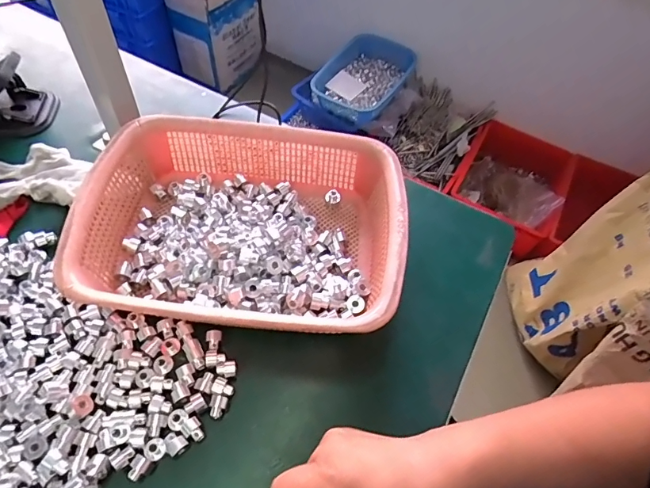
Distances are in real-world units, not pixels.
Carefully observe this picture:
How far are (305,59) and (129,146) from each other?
1460mm

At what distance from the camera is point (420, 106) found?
55.22 inches

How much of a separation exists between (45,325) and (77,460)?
0.13 m

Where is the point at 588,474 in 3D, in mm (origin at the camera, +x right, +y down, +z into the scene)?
(188, 165, 314)

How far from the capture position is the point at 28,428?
348 millimetres

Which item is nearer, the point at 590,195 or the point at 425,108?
the point at 590,195

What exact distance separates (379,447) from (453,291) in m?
0.22

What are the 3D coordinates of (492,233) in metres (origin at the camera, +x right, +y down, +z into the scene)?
(0.189, -0.012, 0.494)

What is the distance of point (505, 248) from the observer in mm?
481

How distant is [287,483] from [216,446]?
0.11 meters

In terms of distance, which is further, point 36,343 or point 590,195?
point 590,195

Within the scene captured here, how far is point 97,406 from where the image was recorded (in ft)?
1.19

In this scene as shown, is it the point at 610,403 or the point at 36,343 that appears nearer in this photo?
the point at 610,403

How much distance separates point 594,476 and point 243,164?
0.42 m

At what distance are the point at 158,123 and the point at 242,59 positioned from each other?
126.1 centimetres

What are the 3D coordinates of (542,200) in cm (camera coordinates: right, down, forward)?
(63.7, -12.6, 128.6)

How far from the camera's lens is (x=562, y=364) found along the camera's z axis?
1.06 metres

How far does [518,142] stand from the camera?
1396 millimetres

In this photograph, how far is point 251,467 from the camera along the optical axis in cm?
36.3

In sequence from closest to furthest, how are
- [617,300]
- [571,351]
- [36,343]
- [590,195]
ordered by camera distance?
[36,343] → [617,300] → [571,351] → [590,195]

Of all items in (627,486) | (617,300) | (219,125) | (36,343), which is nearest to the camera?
(627,486)

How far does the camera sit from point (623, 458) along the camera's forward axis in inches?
12.42

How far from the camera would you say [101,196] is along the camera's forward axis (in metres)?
0.41
